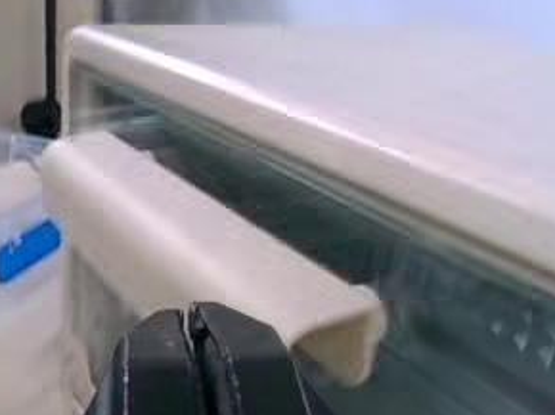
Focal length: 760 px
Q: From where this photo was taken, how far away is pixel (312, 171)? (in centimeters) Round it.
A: 21
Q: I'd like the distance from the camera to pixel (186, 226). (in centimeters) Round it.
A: 17
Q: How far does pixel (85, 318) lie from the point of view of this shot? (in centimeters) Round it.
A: 33
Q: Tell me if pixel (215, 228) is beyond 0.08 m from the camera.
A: Yes
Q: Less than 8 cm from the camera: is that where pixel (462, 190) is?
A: No
